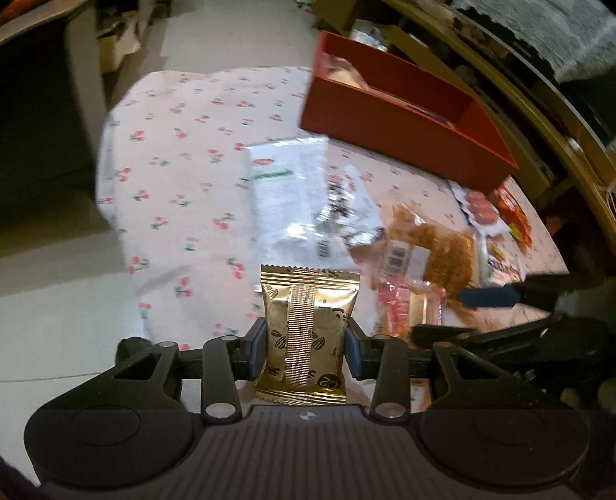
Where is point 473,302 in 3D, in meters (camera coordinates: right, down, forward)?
(0.138, 0.036, 0.210)

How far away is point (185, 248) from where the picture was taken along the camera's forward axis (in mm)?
184

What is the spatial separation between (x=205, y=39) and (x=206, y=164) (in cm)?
112.6

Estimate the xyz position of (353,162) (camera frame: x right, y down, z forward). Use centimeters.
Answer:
(4.8, -10.3, 28.9)

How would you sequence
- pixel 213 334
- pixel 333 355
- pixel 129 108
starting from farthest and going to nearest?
pixel 129 108, pixel 213 334, pixel 333 355

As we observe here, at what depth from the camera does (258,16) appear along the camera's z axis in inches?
46.08

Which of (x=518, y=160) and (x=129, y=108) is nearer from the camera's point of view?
(x=129, y=108)

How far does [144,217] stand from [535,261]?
48.9 cm

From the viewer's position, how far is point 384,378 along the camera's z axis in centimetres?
7.4

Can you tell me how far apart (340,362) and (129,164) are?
214mm

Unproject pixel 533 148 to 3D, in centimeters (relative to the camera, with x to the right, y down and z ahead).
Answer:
(48.7, -24.1, 44.7)

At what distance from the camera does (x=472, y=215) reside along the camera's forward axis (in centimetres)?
31.3

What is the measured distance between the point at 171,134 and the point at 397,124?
0.227m

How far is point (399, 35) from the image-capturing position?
2.160 ft

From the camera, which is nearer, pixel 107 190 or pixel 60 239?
pixel 107 190

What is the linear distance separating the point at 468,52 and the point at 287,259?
2.238 feet

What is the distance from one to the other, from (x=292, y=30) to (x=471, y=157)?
139.8 cm

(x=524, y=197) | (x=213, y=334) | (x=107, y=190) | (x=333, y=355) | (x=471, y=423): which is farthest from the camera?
(x=524, y=197)

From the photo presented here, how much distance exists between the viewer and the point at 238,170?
0.784ft

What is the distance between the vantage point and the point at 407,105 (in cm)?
38.8

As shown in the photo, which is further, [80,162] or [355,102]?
[80,162]

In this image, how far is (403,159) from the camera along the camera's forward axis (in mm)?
313

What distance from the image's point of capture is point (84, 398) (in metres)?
0.051
